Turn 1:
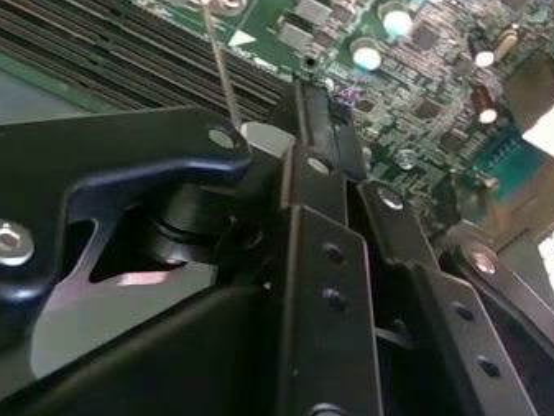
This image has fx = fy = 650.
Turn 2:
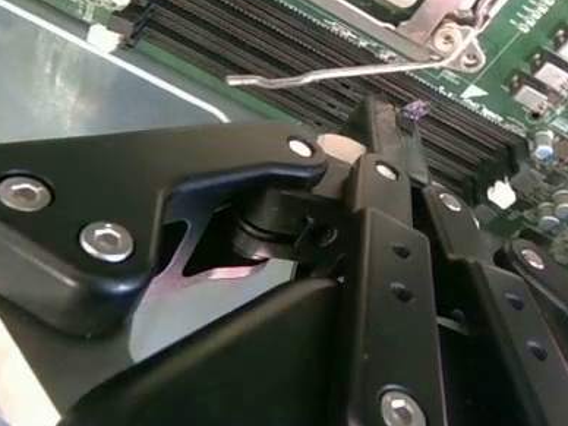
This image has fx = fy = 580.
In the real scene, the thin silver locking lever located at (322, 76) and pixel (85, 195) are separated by 130 mm, point to point.
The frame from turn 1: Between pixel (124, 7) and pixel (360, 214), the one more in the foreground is pixel (360, 214).
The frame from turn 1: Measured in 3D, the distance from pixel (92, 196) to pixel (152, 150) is 14 mm.
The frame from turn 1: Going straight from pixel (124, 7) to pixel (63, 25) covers 22 mm.
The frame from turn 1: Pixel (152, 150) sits 100 mm from the camera.
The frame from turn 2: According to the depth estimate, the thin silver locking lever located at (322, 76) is 195 mm from the camera.
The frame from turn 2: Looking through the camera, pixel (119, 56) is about 207 mm away.
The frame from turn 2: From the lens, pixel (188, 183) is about 91 mm away.
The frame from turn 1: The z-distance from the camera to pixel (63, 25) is 204 mm.
